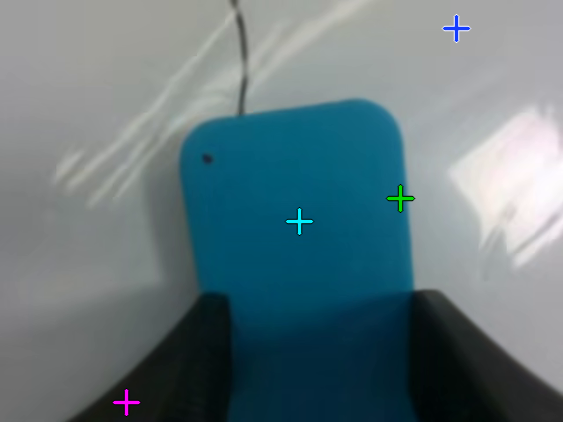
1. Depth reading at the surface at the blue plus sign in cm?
About 13.8 cm.
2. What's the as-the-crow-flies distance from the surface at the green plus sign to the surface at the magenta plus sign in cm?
About 6.7 cm.
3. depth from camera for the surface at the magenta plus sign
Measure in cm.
About 8.1 cm.
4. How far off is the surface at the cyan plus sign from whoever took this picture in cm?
About 11.4 cm.
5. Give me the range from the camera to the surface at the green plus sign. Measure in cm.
About 11.4 cm.
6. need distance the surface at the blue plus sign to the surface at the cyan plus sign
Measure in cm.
About 6.8 cm.
